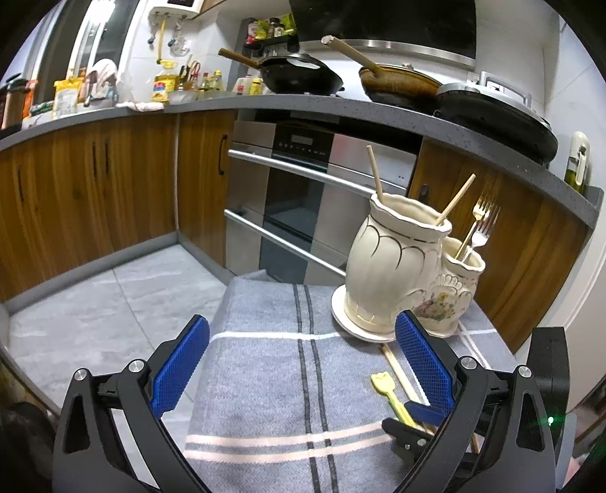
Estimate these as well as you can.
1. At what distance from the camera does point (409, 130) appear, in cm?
The camera is 37.6 cm from point (409, 130).
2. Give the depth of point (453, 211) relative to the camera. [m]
It's about 0.396 m away.
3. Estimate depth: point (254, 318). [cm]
That's 25.2 cm.
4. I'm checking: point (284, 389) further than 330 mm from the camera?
no
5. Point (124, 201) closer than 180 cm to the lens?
yes
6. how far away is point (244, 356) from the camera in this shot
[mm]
About 206 mm from the camera.
